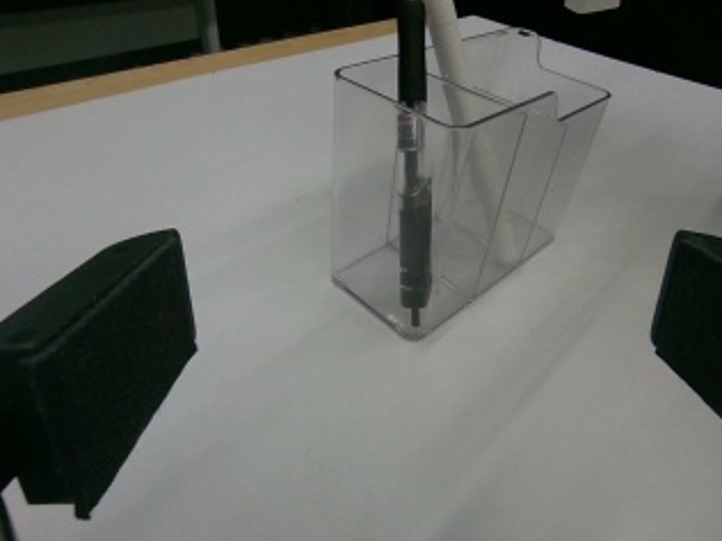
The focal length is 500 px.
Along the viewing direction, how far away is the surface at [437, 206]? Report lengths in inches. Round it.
7 inches.

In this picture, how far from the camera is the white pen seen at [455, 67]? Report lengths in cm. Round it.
Its depth is about 22 centimetres.

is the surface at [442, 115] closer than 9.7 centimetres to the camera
no

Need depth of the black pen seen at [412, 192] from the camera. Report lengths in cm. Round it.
The depth is 18 centimetres.

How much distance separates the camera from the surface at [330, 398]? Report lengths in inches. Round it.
The depth is 8 inches.

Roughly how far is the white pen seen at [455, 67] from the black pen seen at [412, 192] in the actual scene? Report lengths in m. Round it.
Close to 0.08 metres.

